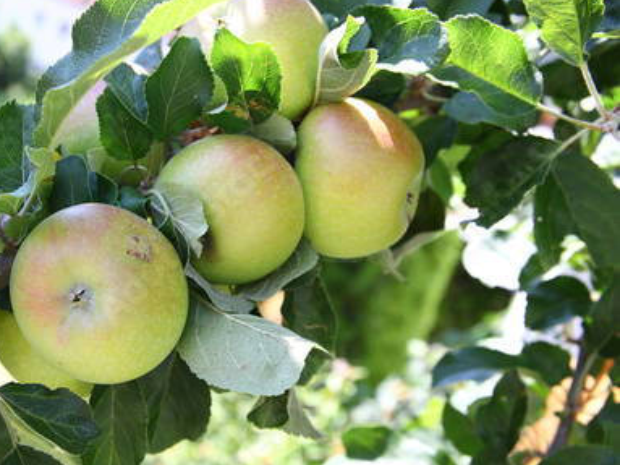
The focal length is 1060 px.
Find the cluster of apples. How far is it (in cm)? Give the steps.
Pixel: (243, 206)
Edges: (4, 362), (373, 102)
Size in pixels = sqrt((373 - 4)^2 + (362 - 102)^2) = 451 px
True size ≈ 19.7 cm
Distance = focal length * true size / size in pixels = 1060 * 19.7 / 451 = 46.3 cm
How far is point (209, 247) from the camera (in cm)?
46.5
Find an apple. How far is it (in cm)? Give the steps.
Pixel: (99, 294)
Edges: (39, 224), (159, 362)
Size in pixels = sqrt((159 - 39)^2 + (362 - 224)^2) = 183 px
True size ≈ 7.4 cm
Distance = focal length * true size / size in pixels = 1060 * 7.4 / 183 = 42.9 cm
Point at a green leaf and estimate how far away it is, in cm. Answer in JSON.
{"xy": [117, 38], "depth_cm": 42.2}
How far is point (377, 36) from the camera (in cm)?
49.2
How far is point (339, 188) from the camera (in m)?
0.487
